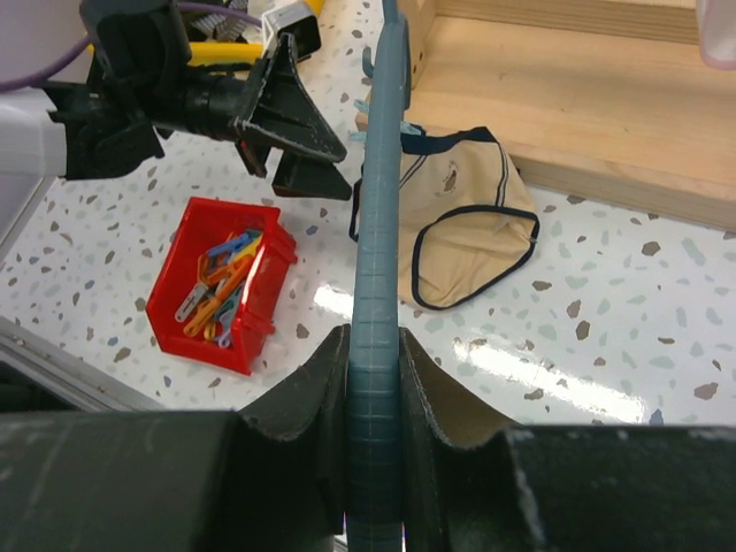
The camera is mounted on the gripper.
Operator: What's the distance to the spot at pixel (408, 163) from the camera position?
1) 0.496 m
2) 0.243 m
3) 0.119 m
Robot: 1
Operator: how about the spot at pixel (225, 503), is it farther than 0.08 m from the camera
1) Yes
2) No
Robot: 2
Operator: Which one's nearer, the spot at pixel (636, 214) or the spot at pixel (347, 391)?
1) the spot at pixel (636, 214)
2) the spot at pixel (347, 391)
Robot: 2
